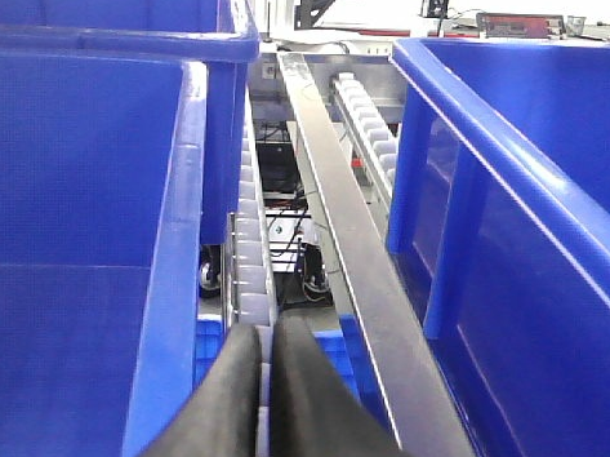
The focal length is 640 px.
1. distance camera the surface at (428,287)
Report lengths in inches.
17.6
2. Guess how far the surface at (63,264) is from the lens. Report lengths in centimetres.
45.9
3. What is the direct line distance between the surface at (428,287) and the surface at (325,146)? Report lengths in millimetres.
233
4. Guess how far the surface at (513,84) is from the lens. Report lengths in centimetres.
46.6
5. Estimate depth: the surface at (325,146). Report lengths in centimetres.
63.3
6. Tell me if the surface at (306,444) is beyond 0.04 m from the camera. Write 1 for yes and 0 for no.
1
